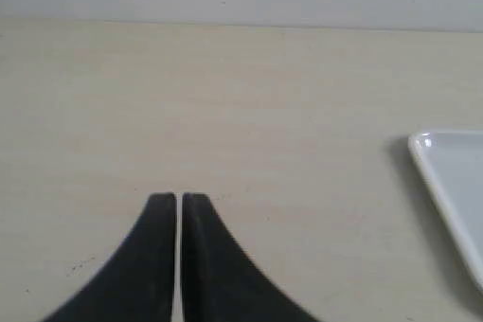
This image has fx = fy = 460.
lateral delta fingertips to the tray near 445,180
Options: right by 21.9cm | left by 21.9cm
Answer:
right by 21.9cm
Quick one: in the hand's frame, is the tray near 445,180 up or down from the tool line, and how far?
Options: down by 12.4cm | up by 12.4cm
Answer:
down by 12.4cm
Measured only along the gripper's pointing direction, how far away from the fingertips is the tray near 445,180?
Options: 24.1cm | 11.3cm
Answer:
24.1cm
